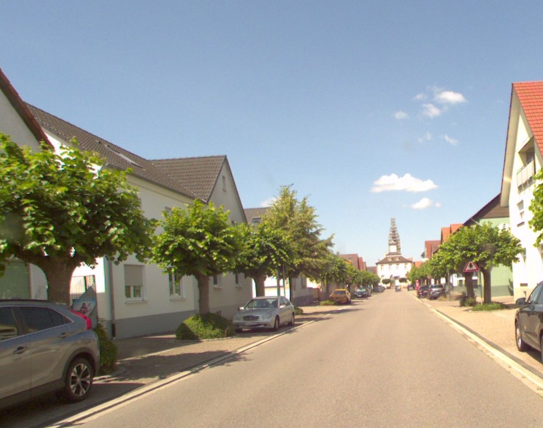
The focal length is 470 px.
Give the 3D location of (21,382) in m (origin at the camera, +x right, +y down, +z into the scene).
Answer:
(-3.14, 2.22, 6.81)

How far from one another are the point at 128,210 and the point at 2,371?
5.09 meters

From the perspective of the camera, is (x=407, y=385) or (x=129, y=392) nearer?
(x=407, y=385)

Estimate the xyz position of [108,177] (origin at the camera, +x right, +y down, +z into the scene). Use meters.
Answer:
(-3.04, -0.62, 10.56)

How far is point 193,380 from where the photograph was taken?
921cm

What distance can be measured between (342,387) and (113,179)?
6402 mm

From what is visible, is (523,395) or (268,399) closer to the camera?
(523,395)

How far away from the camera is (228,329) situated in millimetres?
16931

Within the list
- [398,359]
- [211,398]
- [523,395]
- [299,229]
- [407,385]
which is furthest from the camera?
[299,229]

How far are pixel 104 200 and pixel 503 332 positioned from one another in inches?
422

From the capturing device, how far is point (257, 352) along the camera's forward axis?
12.8 meters

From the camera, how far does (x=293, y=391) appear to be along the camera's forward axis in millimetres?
6988

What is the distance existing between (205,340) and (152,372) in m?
6.12

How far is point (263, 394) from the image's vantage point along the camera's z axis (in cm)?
718

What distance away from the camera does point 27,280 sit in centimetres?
1486

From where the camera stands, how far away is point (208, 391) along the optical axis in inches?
310

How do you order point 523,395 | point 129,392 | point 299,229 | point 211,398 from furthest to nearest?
point 299,229 → point 129,392 → point 211,398 → point 523,395

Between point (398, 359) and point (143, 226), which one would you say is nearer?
point (398, 359)

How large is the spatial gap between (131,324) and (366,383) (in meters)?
14.2

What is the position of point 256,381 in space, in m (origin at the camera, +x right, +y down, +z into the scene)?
(-0.24, 2.94, 8.31)

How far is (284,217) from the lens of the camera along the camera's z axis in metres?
30.3

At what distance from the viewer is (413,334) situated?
13673mm

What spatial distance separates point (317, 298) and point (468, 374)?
52.0 metres
